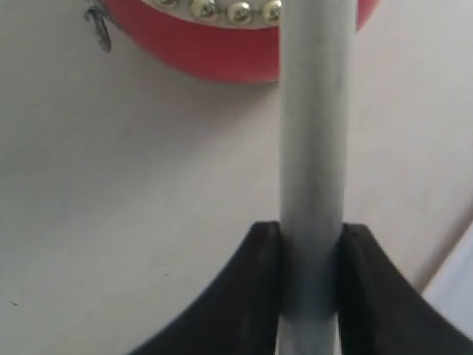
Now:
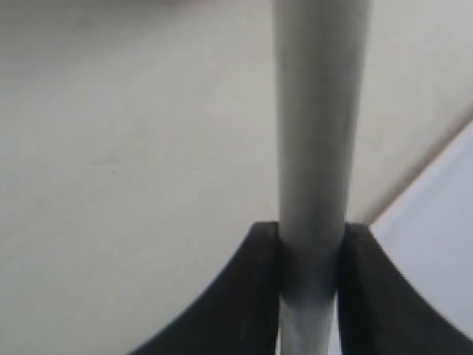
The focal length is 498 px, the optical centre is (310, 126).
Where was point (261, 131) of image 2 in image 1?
hidden
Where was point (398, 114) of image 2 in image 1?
[436, 171]
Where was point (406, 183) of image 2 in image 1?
[454, 240]
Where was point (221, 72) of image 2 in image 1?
[257, 151]
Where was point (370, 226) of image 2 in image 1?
[426, 291]
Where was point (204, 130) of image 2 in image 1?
[246, 211]
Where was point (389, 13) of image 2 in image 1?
[412, 74]
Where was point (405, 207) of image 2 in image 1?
[457, 266]
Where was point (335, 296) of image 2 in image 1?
on the gripper
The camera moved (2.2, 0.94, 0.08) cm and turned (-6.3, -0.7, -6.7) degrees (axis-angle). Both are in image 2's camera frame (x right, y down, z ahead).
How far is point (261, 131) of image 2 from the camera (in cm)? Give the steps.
Same point in image 1: hidden, so can't triangulate
Depth ≈ 26.1 cm
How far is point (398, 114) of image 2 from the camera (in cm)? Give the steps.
Same point in image 1: (436, 171)
Lens distortion: small
With the camera's turn undone = (436, 171) rotated by (6.3, 0.7, 6.7) degrees = (439, 131)
Shift in x = 439 − 398 = 41 px
Pixels from centre = 439 − 310 = 129 px
Depth = (focal length × move right − pixels from centre × move ahead) ÷ shift = (498 × 2.2 − 129 × 0.08) ÷ 41 = (1095.6 − 10.32) ÷ 41 = 1085.28 ÷ 41 = 26.5 cm
